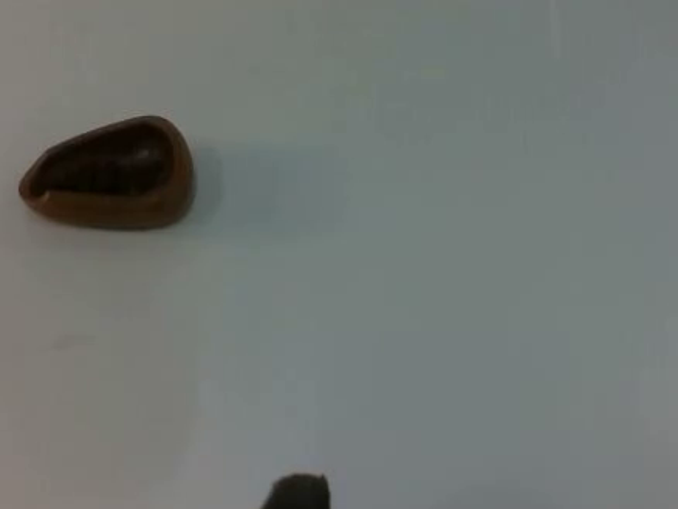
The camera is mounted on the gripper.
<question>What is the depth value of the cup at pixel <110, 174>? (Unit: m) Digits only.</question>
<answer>0.540</answer>
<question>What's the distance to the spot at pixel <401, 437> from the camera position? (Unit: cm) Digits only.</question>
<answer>43.9</answer>
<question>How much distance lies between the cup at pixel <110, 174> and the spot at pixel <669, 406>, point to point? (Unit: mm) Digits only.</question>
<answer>324</answer>
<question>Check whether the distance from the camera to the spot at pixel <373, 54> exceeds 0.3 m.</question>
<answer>yes</answer>
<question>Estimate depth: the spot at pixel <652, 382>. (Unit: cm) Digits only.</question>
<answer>45.2</answer>
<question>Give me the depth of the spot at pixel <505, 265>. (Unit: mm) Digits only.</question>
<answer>507</answer>
